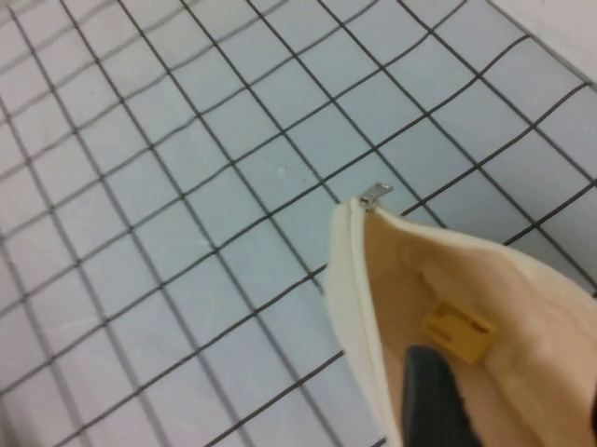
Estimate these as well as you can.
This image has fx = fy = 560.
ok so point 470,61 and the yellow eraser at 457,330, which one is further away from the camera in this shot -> point 470,61
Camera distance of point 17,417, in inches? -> 13.4 in
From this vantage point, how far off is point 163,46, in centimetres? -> 45.0 cm
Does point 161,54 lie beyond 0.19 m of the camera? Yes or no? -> yes
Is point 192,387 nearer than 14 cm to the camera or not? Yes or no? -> no
